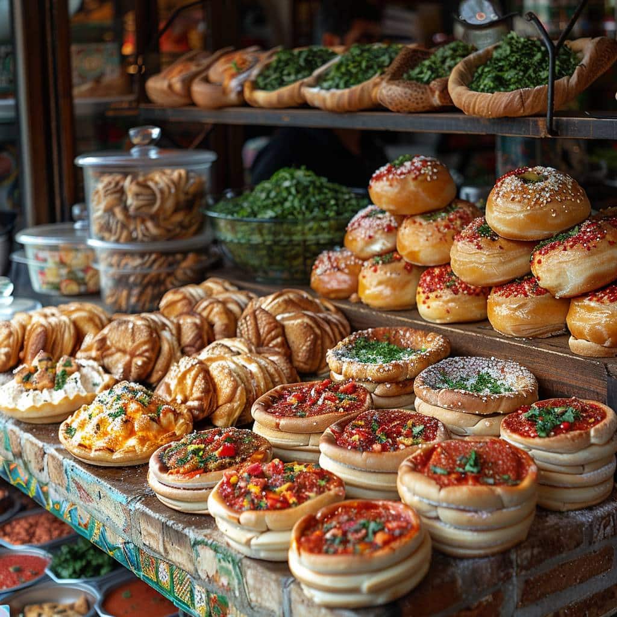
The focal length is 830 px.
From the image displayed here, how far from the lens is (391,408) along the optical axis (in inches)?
108

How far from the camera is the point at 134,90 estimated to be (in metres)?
4.95

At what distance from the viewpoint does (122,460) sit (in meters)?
2.56

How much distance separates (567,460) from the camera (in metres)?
2.13

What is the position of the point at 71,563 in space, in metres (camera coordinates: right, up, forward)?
(-0.98, -1.05, 3.42)

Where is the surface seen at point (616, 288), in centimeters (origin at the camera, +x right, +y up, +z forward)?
(92, 6, 250)

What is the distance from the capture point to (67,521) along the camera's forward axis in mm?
2799

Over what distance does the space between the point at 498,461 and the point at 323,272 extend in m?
1.56

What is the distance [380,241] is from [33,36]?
101 inches

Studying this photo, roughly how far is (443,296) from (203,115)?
1825mm

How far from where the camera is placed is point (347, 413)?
96.3 inches

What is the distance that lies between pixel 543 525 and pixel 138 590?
1794mm

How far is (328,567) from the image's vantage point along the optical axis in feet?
5.79

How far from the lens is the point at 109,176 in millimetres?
3844

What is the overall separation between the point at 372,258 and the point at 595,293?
1.00 meters

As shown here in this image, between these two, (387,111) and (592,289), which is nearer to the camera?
(592,289)

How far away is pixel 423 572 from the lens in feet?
6.13

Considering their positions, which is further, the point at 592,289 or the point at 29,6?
the point at 29,6

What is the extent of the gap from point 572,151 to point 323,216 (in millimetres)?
2783

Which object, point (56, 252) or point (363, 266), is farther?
point (56, 252)

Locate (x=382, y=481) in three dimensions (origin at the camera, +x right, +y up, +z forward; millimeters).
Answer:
(192, -446, 2150)

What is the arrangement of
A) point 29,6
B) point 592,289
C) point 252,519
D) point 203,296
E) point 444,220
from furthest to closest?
point 29,6, point 203,296, point 444,220, point 592,289, point 252,519

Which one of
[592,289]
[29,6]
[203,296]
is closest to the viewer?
[592,289]
